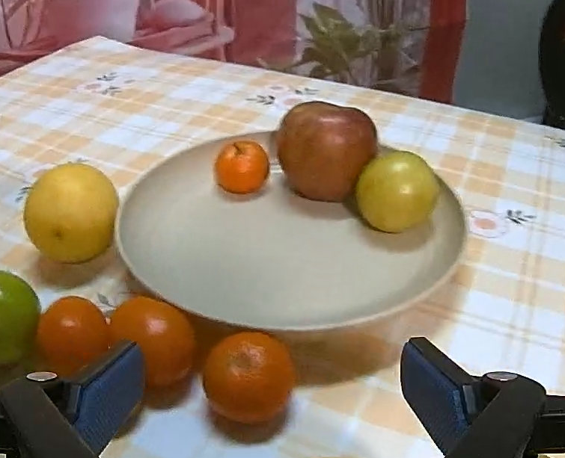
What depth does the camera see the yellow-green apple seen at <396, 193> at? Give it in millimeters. About 305 millimeters from the camera.
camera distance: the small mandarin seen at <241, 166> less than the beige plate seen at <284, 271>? No
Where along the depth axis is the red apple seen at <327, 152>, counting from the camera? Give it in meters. Somewhere near 0.327 meters.
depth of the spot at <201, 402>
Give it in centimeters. Roughly 23.5 centimeters.
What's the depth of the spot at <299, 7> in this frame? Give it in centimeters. Its depth is about 87.3 centimeters.
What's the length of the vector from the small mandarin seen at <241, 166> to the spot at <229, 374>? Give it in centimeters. They're about 16.9 centimeters apart.
